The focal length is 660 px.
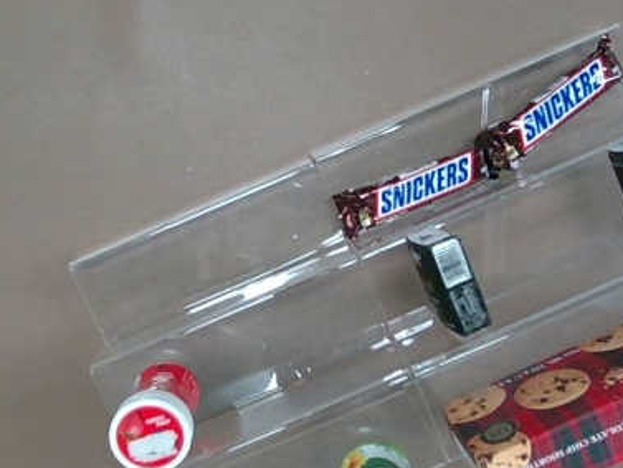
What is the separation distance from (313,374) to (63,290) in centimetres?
23.4

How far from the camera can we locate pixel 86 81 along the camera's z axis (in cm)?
55.9

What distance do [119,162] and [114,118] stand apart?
1.50 inches

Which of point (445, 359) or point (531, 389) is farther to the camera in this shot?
point (445, 359)

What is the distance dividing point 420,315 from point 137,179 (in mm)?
279

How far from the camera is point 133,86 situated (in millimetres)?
562

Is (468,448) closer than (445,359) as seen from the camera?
Yes

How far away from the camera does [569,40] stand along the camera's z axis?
1.926ft

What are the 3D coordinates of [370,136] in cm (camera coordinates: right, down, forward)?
(5.2, -8.5, 57.9)

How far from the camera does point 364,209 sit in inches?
19.93

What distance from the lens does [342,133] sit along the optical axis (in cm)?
57.8

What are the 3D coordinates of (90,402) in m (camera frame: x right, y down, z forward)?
(-0.200, 0.152, 0.584)

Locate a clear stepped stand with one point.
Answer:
(306,343)

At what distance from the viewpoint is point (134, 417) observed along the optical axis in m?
0.38

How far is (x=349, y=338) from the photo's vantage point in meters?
0.59

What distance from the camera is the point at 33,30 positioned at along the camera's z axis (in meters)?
0.55

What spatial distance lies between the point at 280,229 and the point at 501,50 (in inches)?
9.80

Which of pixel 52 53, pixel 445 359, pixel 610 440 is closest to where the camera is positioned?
pixel 610 440
